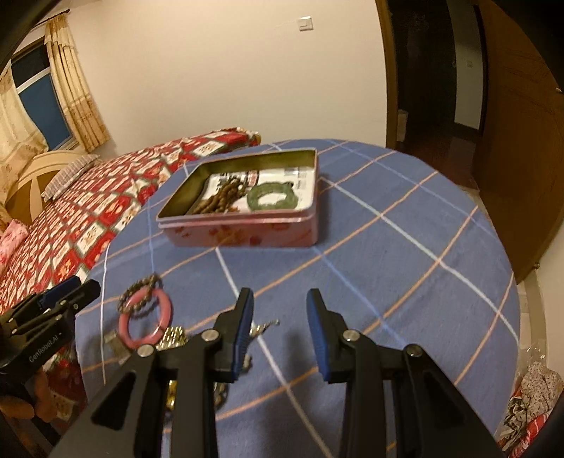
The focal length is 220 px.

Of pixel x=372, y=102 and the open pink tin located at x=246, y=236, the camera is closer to the open pink tin located at x=246, y=236.
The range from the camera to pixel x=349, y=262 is twenty centimetres.
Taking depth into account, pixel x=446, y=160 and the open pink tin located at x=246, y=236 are two hundred fourteen centimetres apart.
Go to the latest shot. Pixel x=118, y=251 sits twenty-eight centimetres from the camera.
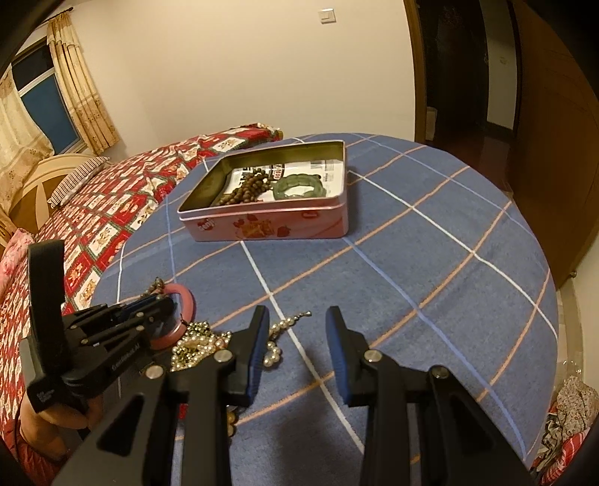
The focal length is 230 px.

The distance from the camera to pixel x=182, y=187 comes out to thirty-eight centimetres.
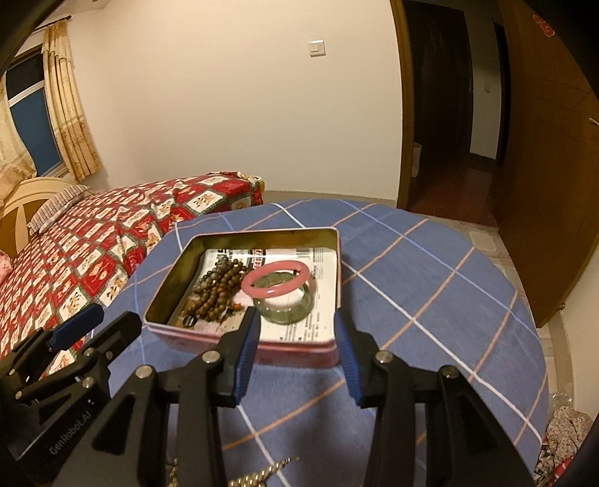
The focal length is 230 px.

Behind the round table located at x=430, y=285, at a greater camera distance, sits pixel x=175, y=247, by twelve centimetres.
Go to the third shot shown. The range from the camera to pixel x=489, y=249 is one hundred three centimetres.
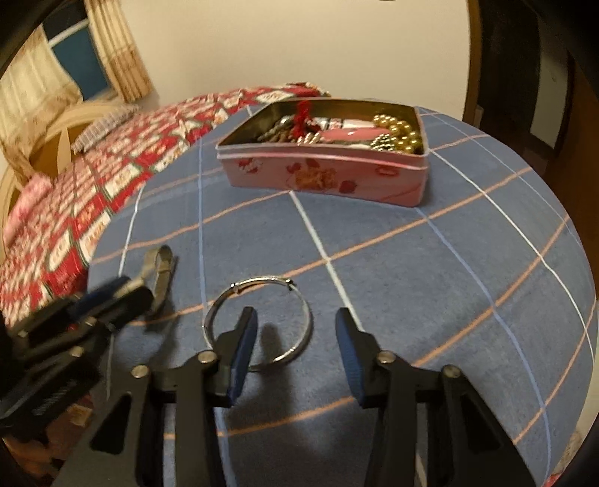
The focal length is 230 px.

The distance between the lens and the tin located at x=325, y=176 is eighteen centimetres.
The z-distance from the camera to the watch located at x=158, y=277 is sixteen centimetres.
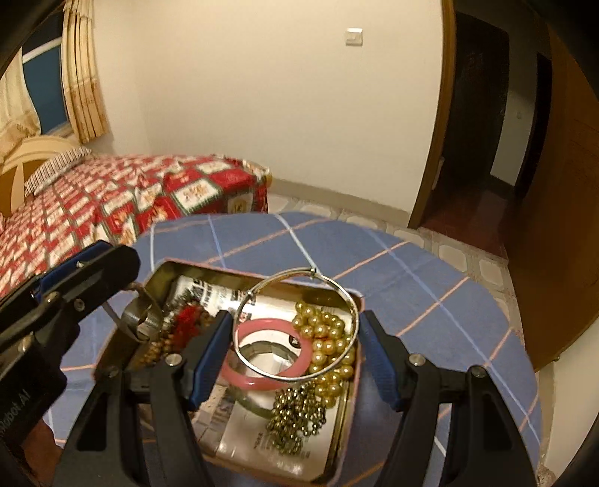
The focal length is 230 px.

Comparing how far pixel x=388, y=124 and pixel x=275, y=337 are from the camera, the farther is pixel x=388, y=124.
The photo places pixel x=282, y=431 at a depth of twelve centimetres.
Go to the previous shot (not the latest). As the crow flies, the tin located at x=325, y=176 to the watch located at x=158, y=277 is sixteen centimetres.
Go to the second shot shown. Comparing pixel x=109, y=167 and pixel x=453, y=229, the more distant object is pixel x=109, y=167.
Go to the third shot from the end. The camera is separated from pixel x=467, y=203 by one hundred forty-five centimetres.
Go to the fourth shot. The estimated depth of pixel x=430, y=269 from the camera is fourteen centimetres.
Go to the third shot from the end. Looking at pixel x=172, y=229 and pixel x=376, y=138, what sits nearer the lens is pixel x=172, y=229.
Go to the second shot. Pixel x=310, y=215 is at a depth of twenty-one centimetres.
